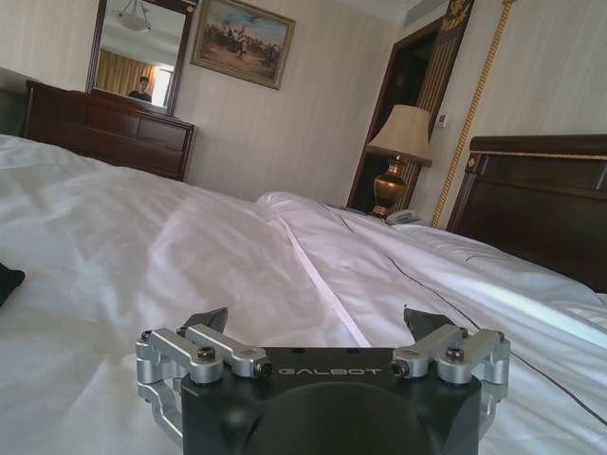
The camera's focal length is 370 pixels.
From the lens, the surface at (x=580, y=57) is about 1.523 meters away.
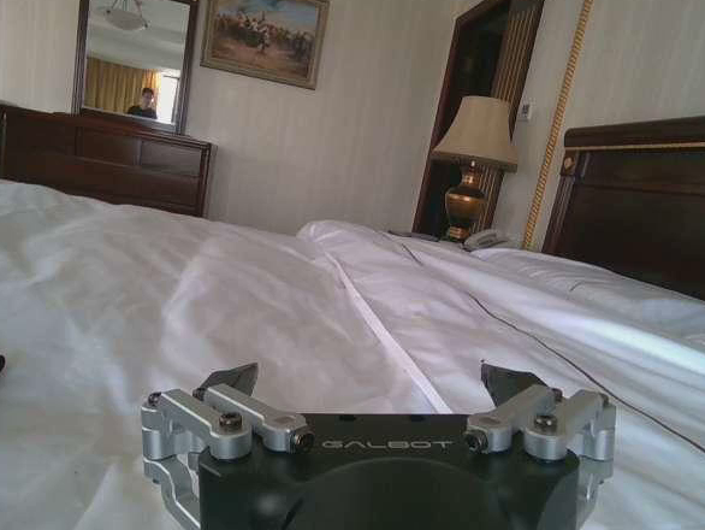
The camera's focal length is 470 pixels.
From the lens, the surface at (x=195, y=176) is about 2.906 meters away.
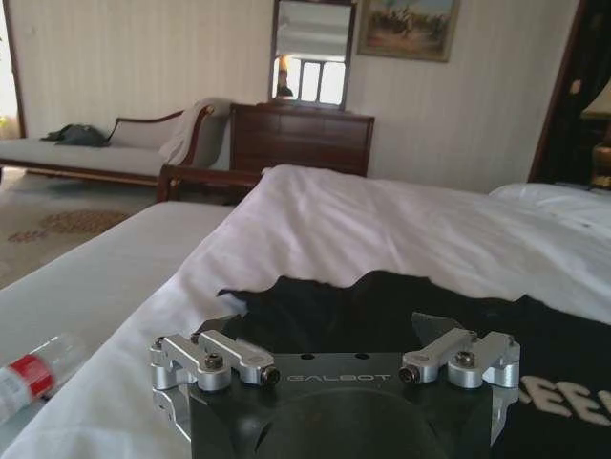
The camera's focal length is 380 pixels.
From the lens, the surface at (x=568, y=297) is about 0.664 meters away.
